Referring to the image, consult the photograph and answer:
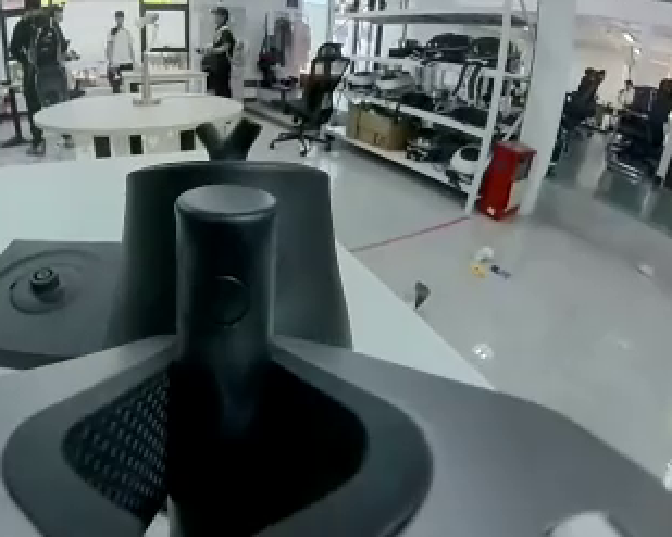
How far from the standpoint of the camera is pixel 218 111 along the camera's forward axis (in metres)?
1.16

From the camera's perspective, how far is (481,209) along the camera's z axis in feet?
8.21

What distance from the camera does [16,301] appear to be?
21.5 cm

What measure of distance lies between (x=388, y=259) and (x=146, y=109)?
1430mm

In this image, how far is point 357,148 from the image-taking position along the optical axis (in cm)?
345.8

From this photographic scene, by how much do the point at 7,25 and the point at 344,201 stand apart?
5679mm

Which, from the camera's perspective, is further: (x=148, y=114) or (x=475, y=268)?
(x=475, y=268)

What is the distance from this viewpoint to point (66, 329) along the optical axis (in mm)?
216

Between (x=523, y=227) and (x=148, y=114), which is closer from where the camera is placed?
(x=148, y=114)

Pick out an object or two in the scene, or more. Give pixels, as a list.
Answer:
- upright handle (220, 322)

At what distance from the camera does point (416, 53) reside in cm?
230.9

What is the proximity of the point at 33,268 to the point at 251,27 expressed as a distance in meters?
6.00

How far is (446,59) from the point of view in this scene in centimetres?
214.5

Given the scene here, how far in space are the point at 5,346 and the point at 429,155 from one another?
9.476ft

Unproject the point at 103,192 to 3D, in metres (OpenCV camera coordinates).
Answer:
(-0.388, -0.112, 0.451)

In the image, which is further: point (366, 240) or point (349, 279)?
point (366, 240)

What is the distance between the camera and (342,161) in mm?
3056

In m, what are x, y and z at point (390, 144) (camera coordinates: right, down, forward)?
(0.516, -1.052, 2.828)
